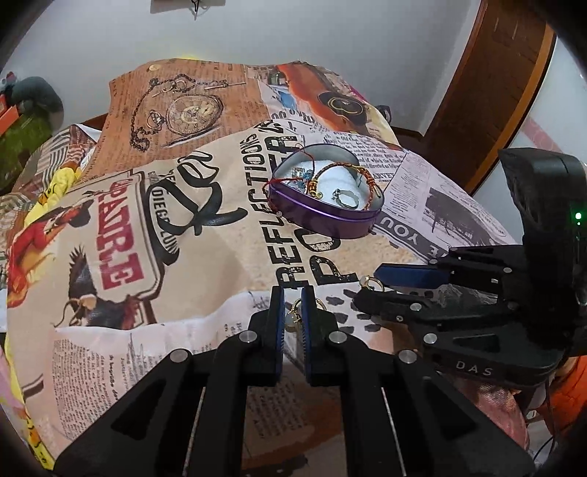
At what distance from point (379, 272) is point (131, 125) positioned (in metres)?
0.53

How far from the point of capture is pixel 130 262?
15.1 centimetres

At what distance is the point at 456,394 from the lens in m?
0.04

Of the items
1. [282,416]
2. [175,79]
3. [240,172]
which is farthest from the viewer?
[175,79]

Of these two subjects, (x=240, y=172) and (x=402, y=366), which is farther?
(x=240, y=172)

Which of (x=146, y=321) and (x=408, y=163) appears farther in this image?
(x=408, y=163)

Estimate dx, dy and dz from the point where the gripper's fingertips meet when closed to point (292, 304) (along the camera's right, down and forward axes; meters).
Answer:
(-0.001, 0.007, 0.003)

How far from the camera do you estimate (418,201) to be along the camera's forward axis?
0.803ft

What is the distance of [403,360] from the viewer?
0.207 feet

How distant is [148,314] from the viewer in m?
0.13

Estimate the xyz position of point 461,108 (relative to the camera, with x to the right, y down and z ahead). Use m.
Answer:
(1.424, -1.090, 1.281)

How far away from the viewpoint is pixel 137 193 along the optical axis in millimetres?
181

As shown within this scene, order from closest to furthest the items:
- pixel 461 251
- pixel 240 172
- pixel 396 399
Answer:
pixel 396 399, pixel 461 251, pixel 240 172

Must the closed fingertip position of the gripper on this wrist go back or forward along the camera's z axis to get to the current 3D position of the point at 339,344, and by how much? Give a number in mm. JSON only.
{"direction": "back", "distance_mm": 57}

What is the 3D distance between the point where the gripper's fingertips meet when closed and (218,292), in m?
0.05

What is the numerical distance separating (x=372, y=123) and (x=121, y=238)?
0.67 metres

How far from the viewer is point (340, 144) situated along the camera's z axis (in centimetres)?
29.1

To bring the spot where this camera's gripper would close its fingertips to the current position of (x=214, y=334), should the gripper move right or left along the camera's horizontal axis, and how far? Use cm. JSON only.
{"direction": "left", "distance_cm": 4.7}

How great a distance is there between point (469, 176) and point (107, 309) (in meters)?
2.13

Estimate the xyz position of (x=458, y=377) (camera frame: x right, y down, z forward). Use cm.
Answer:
(7.4, 6.4, 6.7)

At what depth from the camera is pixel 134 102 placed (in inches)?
13.72

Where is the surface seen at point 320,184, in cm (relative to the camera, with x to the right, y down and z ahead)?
(2.4, -4.7, 19.9)

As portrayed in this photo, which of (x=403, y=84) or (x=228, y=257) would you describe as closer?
(x=228, y=257)

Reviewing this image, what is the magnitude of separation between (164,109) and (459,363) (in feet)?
1.89

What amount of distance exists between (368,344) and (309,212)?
0.11 meters

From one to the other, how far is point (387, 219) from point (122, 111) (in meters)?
0.58

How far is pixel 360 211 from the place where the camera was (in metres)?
0.17
